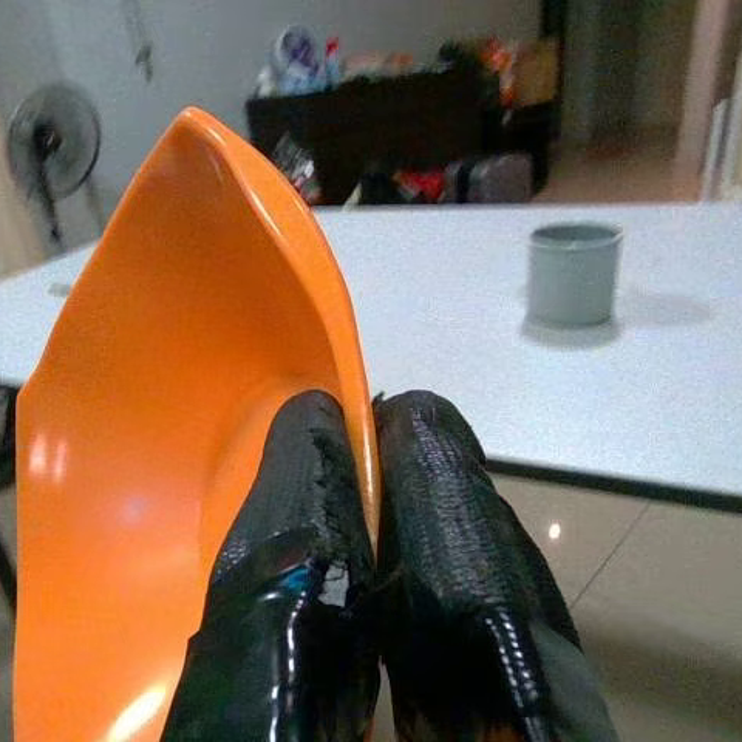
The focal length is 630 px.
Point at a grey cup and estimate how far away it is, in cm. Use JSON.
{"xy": [577, 254], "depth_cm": 48.7}
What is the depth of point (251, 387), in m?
0.172
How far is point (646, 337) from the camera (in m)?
0.492
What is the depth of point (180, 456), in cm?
19.2
